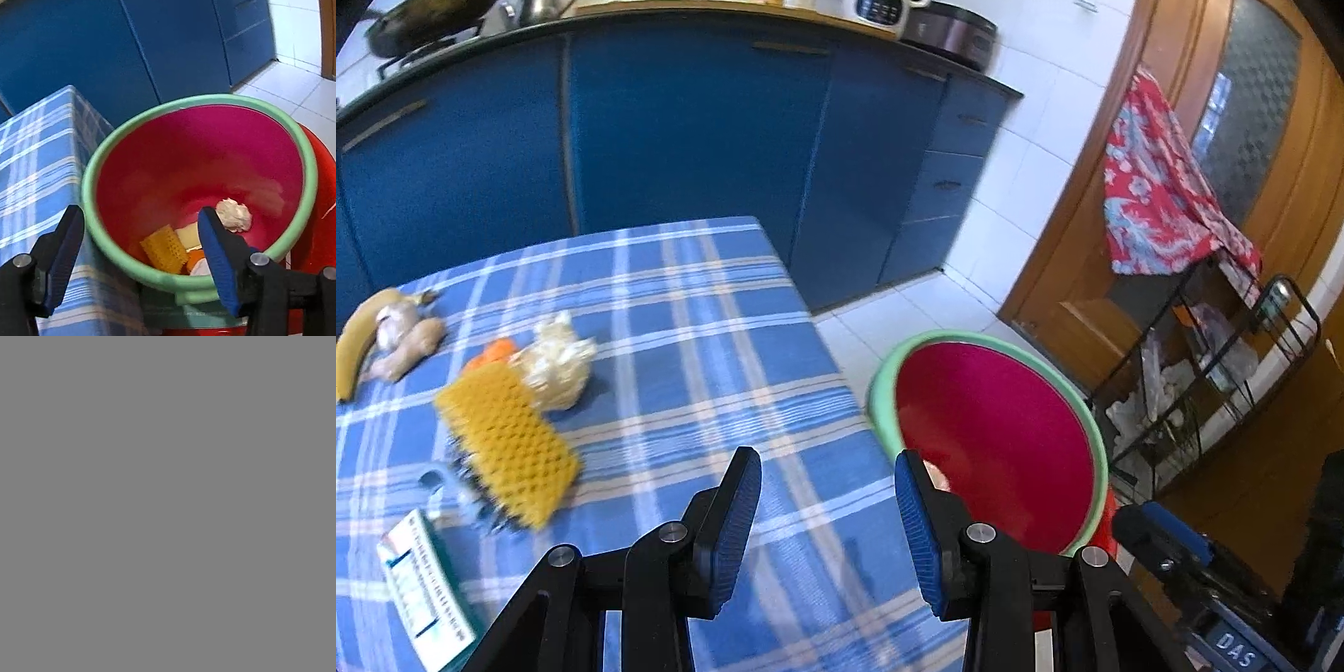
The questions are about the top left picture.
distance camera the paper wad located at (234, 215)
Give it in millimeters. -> 430
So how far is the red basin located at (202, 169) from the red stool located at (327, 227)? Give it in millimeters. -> 226
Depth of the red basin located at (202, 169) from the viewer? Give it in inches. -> 16
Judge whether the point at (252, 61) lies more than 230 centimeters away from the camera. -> no
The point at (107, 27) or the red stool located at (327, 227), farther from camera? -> point at (107, 27)
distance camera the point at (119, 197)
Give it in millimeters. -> 329
